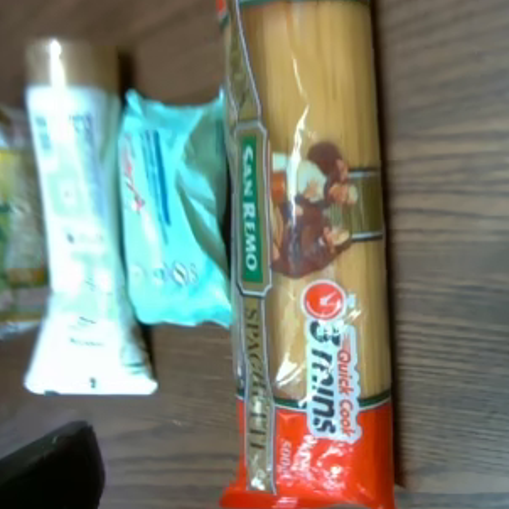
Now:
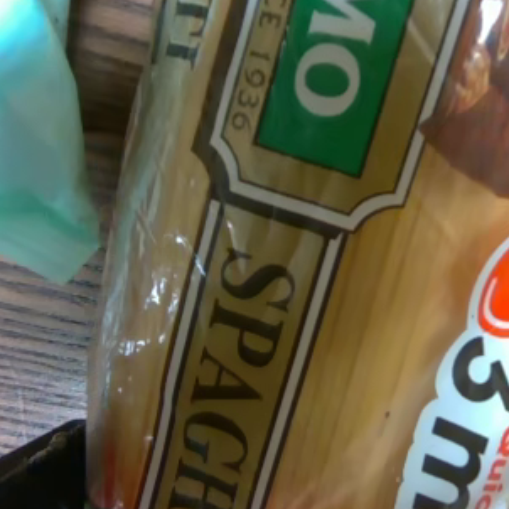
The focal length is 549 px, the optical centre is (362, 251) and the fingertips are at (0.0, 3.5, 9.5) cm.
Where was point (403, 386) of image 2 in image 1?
[296, 339]
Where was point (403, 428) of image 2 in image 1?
[302, 353]
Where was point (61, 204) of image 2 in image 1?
[224, 305]
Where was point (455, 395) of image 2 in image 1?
[314, 340]
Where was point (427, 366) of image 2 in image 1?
[301, 331]
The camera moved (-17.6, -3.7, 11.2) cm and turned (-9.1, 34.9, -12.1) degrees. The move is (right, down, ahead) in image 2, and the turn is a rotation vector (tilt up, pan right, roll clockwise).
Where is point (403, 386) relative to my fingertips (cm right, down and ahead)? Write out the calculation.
Match in image 1: (296, 339)
Lens distortion: small
Corrected for the turn = (296, 339) rotated by (9.1, -34.9, 12.1) degrees = (-137, 198)
Shift in x = -137 − 403 = -540 px
Pixels from centre = -137 − 362 = -499 px
Depth = (focal length × move right − pixels from centre × move ahead) ÷ shift = (549 × (-17.6) − (-499) × 11.2) ÷ (-540) = (-9662.4 − (-5588.8)) ÷ (-540) = -4073.6 ÷ (-540) = 7.5 cm
Right of the camera = (x − centre x) × depth ÷ focal length = (403 − 362) × 7.5 ÷ 549 = 0.6 cm
Down from the camera = (y − centre y) × depth ÷ focal length = (386 − 251) × 7.5 ÷ 549 = 1.8 cm
From the fingertips = (right, down, depth) − fingertips = (0.6, 1.8, 7.5) − (0.0, 3.5, 9.5) = (0.6, -1.7, -2.0) cm
Would closing now pinch that exact spot? no
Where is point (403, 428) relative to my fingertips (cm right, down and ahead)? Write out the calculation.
Match in image 1: (302, 353)
Lens distortion: small
Corrected for the turn = (302, 353) rotated by (9.1, -34.9, 12.1) degrees = (-130, 218)
Shift in x = -130 − 403 = -533 px
Pixels from centre = -130 − 362 = -492 px
Depth = (focal length × move right − pixels from centre × move ahead) ÷ shift = (549 × (-17.6) − (-492) × 11.2) ÷ (-533) = (-9662.4 − (-5510.4)) ÷ (-533) = -4152 ÷ (-533) = 7.8 cm
Right of the camera = (x − centre x) × depth ÷ focal length = (403 − 362) × 7.8 ÷ 549 = 0.6 cm
Down from the camera = (y − centre y) × depth ÷ focal length = (428 − 251) × 7.8 ÷ 549 = 2.5 cm
From the fingertips = (right, down, depth) − fingertips = (0.6, 2.5, 7.8) − (0.0, 3.5, 9.5) = (0.6, -1.0, -1.7) cm
Would closing now pinch that exact spot? maybe
